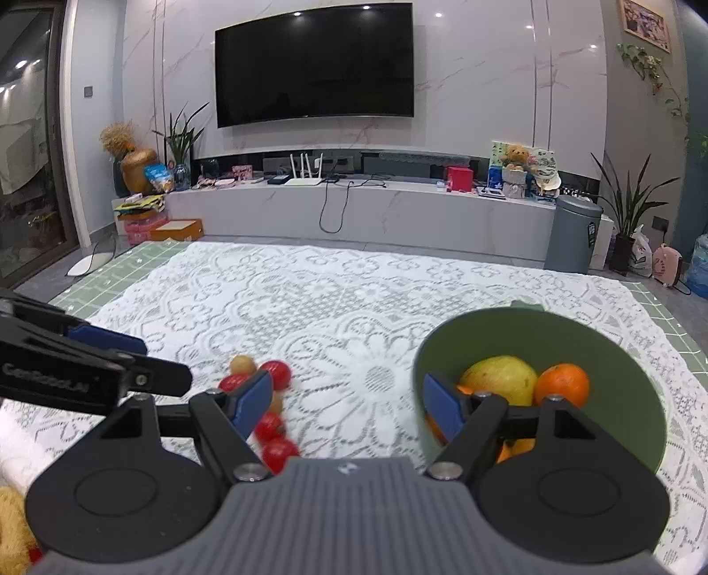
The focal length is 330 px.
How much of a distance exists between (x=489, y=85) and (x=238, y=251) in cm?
169.4

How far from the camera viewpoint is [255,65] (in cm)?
158.2

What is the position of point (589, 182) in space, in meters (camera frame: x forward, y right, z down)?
(1.537, 1.468, -0.702)

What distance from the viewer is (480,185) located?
1.735 meters

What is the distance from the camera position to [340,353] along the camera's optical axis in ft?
1.154

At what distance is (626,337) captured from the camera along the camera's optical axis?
344 mm

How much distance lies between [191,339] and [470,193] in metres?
1.617

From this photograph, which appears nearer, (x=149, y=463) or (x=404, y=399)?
(x=149, y=463)

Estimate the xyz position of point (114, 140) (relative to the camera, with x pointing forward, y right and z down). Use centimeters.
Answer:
(186.1, -179.2, -120.3)

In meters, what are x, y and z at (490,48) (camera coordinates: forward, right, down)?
(1.333, 0.790, -1.391)

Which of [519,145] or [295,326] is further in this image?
[519,145]

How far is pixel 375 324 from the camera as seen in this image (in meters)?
0.398

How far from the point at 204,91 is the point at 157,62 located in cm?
60.8

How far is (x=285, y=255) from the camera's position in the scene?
23.52 inches

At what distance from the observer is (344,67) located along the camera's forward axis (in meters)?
1.514

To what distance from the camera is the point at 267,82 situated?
1632 mm

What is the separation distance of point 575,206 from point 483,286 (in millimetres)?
1196

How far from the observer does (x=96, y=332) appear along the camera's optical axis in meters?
0.159

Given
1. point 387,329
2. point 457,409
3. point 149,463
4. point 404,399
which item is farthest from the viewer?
point 387,329

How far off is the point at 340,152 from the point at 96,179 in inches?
81.03

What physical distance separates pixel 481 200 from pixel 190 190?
70.30 inches

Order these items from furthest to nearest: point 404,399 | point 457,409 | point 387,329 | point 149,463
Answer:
point 387,329, point 404,399, point 457,409, point 149,463
